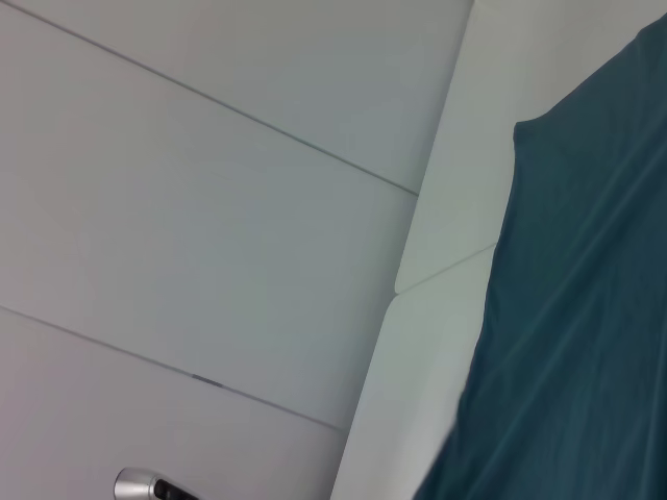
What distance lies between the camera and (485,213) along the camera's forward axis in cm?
73.4

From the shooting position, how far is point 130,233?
91.3 centimetres

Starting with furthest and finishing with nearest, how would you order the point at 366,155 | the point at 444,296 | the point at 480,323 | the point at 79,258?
the point at 366,155
the point at 79,258
the point at 444,296
the point at 480,323

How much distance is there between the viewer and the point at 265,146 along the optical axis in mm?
983

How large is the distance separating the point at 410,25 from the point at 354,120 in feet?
0.684

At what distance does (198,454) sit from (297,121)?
52.2 cm

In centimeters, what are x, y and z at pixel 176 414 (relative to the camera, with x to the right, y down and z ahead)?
(-22.8, 22.6, 89.0)

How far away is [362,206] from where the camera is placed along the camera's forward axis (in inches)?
39.70

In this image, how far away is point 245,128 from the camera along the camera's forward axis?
3.214 ft

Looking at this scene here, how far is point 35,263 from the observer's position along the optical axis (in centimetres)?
88.0

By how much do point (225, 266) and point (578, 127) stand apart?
535mm

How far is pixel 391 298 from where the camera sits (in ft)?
3.226

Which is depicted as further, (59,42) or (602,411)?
(59,42)

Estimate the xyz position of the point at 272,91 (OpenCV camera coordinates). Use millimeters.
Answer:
(-106, -256, 1001)

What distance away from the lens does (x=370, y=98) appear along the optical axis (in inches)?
41.20

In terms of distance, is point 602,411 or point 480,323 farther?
point 480,323

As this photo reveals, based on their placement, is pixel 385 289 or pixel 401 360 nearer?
pixel 401 360

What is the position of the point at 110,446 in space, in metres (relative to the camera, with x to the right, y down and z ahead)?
(-0.310, 0.263, 0.866)

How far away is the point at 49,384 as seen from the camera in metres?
0.862

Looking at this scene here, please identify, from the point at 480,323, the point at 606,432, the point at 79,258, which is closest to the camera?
the point at 606,432

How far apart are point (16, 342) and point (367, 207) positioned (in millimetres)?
539

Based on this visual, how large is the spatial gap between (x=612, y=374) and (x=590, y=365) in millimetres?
26

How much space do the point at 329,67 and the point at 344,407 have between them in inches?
21.40
